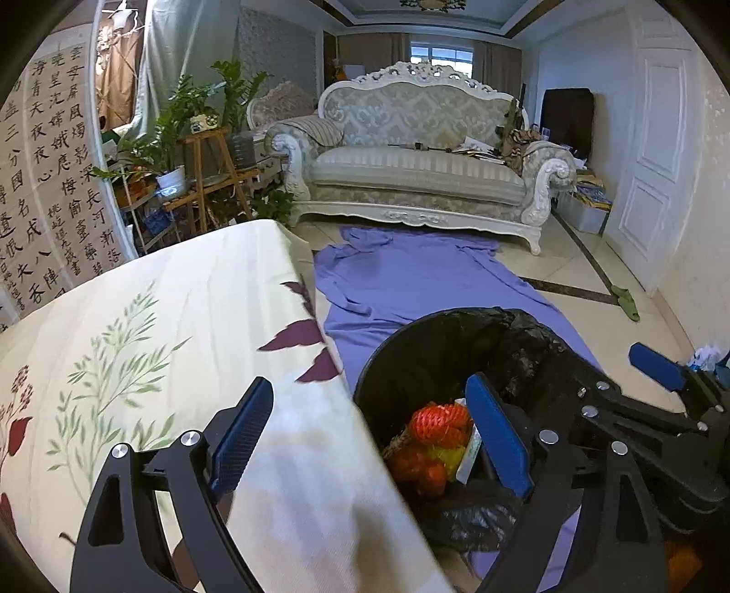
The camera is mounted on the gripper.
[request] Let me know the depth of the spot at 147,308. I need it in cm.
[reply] 24 centimeters
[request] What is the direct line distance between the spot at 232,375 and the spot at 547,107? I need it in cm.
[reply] 440 centimeters
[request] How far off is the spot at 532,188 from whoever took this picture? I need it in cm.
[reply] 131 centimeters
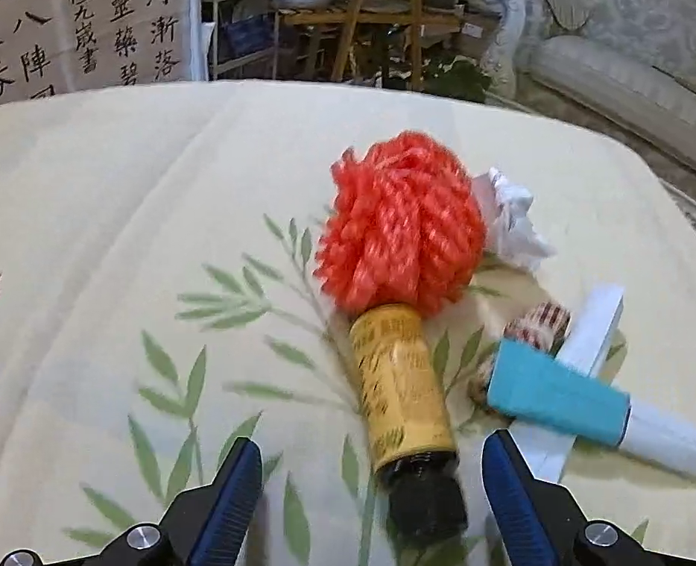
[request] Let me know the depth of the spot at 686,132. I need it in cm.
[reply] 113 centimeters
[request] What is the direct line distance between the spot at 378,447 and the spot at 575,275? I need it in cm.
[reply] 13 centimeters
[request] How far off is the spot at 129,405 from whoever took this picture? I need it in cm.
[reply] 13 centimeters
